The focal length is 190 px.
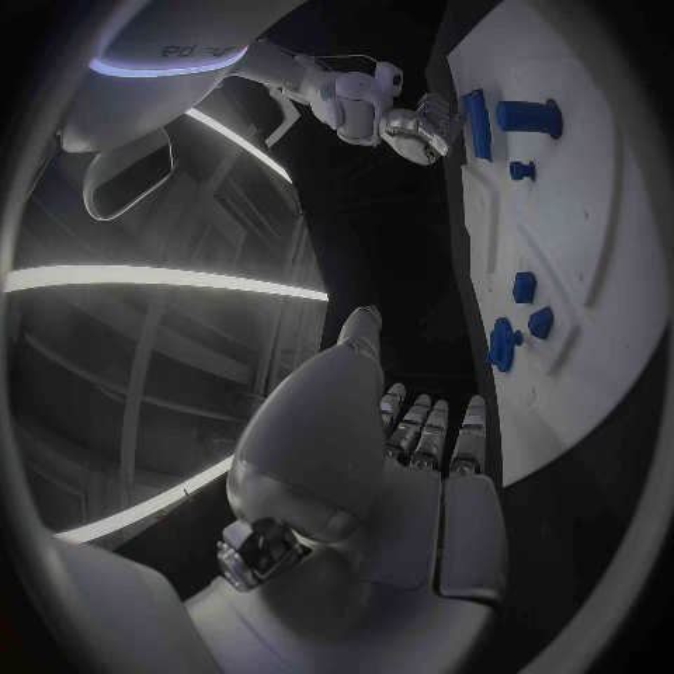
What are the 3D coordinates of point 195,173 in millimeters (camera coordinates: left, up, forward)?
(1856, 1702, 1696)

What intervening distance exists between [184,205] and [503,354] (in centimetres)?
296.5

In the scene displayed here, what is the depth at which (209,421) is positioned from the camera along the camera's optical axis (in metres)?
2.126

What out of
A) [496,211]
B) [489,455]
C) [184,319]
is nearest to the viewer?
[496,211]

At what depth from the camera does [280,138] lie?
1.049 metres

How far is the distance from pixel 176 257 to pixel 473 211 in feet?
8.243

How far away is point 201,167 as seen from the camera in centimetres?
171.8

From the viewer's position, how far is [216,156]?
1.794 meters

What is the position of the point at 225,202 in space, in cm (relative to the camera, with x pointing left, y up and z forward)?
(155.8, 147.5, 208.9)

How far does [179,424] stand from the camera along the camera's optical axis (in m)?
1.800

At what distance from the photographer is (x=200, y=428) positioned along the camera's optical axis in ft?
6.603

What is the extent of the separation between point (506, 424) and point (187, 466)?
3.076 m

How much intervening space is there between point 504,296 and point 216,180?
2.795 metres

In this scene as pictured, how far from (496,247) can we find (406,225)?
1.043 metres

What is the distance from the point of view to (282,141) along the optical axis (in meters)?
1.066

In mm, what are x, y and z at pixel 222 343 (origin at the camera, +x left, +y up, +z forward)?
(1453, -54, 2120)

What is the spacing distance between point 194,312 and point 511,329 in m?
2.476

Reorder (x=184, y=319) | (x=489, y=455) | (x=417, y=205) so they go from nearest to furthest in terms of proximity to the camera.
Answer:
(x=489, y=455) < (x=417, y=205) < (x=184, y=319)

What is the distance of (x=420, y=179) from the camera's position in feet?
3.007

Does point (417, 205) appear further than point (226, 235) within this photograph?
No

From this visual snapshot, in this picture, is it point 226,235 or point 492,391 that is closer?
point 492,391

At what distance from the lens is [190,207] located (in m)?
1.637

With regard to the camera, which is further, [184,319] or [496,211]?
[184,319]
